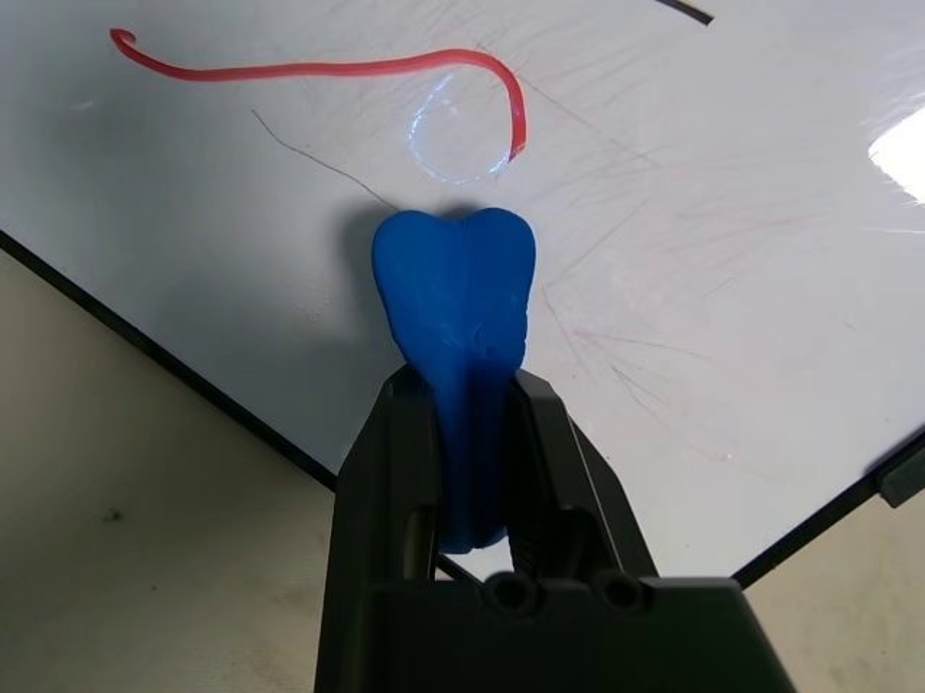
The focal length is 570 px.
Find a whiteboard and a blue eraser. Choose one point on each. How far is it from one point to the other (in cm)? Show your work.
Whiteboard: pixel (727, 335), depth ≈ 14.0 cm
Blue eraser: pixel (454, 280), depth ≈ 11.4 cm
Offset across the image ≈ 6.9 cm
Depth offset = 14.0 − 11.4 = 2.6 cm
Total distance = √(offset across the image² + depth offset²) = √(6.9² + 2.6²) = 7.4 cm
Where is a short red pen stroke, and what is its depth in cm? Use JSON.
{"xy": [454, 57], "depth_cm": 12.4}
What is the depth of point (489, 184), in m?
0.13
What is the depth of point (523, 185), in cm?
13.2
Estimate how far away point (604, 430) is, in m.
0.15
